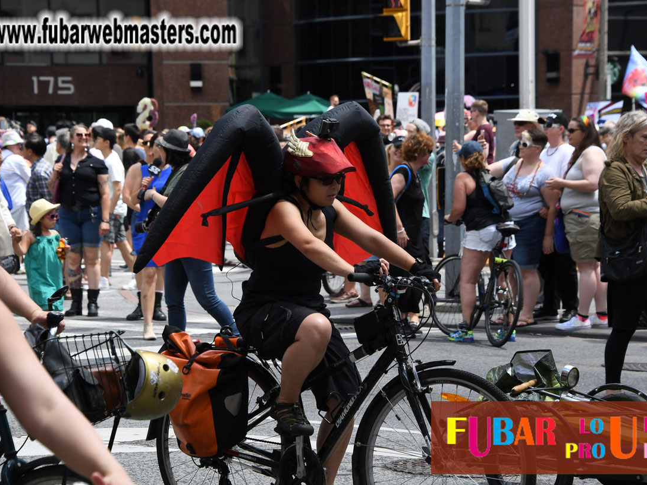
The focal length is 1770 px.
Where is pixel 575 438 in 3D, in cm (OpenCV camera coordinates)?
(106, 83, 746)

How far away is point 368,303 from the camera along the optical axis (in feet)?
69.1

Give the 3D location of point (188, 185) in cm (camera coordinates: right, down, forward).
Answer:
(-58, -24, 754)

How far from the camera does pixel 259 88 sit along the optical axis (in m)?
74.4

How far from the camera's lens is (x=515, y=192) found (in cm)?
1850

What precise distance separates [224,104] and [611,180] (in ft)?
177

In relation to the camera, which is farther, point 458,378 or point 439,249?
point 439,249

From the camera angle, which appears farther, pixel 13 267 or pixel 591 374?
pixel 591 374

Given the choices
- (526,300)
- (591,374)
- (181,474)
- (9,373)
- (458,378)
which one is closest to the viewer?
(9,373)

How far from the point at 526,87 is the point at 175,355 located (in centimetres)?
2763

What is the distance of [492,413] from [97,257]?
43.6 feet

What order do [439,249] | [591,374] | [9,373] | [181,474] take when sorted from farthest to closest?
[439,249] > [591,374] > [181,474] > [9,373]

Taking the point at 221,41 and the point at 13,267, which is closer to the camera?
the point at 13,267

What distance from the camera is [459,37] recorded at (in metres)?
22.0

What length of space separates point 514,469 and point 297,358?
39.6 inches

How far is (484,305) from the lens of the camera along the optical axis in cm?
1677

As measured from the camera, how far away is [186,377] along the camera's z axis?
766cm

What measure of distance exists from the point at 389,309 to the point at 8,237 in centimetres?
563

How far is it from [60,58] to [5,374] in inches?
2578

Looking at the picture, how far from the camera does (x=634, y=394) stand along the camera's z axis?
8.23 m

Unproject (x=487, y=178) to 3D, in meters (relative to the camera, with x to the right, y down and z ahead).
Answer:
(1.57, -0.61, 16.87)

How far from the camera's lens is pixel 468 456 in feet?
23.4

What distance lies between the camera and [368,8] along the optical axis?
7012cm
